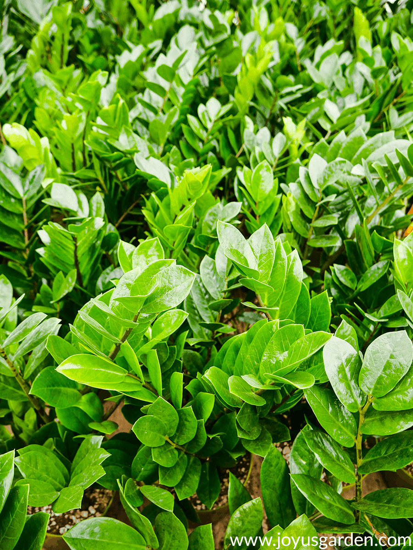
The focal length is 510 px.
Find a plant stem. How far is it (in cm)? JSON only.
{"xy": [360, 455], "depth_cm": 50.0}
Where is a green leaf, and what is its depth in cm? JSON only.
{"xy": [276, 489], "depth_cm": 51.5}
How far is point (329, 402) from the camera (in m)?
0.49
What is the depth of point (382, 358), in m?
0.46
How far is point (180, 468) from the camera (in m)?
0.52
